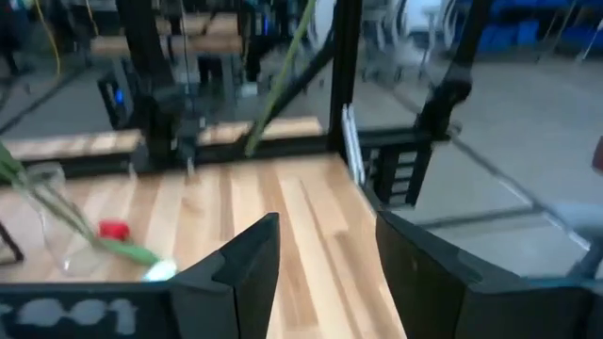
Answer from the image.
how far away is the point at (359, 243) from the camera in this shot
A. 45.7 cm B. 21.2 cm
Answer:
A
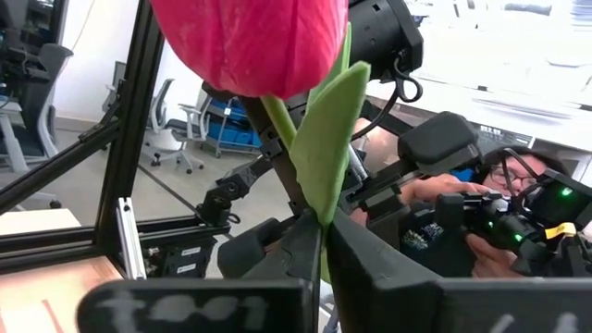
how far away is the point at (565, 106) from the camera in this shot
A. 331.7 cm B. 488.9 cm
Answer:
A
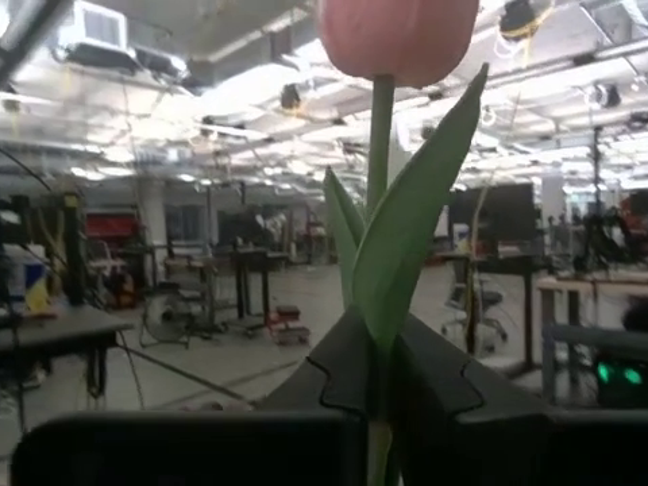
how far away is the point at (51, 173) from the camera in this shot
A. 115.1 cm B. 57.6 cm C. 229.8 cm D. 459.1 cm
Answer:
D
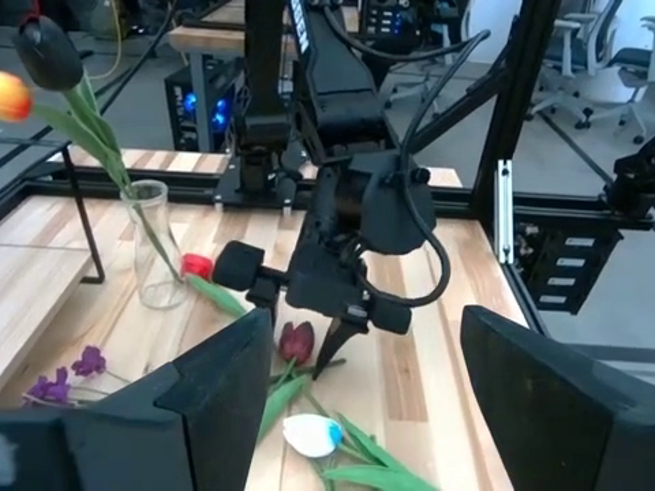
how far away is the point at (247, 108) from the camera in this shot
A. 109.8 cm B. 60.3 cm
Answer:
B
